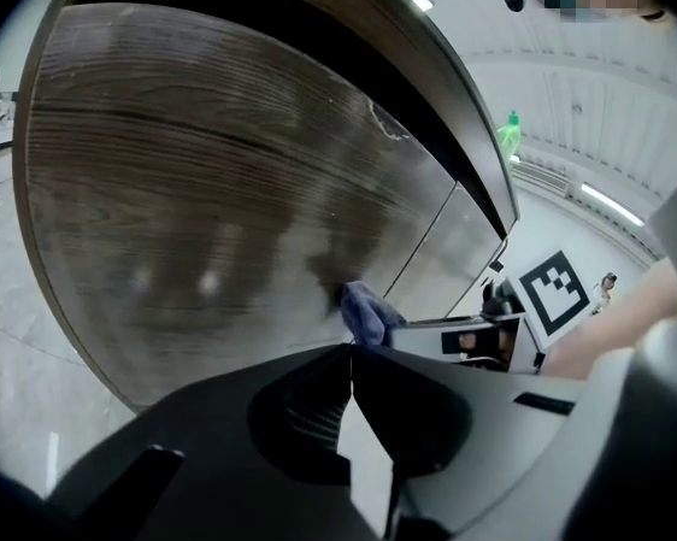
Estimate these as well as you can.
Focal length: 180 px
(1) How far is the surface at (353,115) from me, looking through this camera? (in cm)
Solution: 9.3
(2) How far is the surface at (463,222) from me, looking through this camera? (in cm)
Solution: 23.5
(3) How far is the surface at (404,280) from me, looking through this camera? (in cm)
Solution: 25.1
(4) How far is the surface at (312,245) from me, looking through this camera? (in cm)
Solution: 14.5
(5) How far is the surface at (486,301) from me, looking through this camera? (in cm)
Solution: 16.9
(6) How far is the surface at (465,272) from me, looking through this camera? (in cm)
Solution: 36.6
